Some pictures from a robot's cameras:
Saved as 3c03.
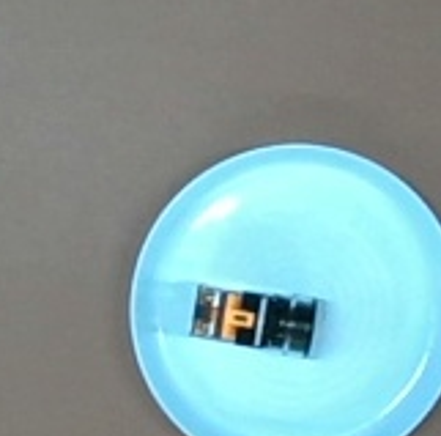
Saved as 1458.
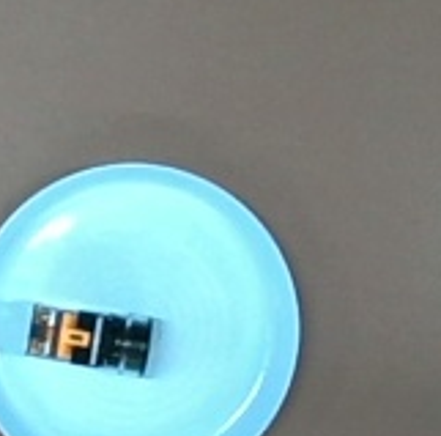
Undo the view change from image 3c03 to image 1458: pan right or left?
left

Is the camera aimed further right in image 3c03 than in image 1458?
no

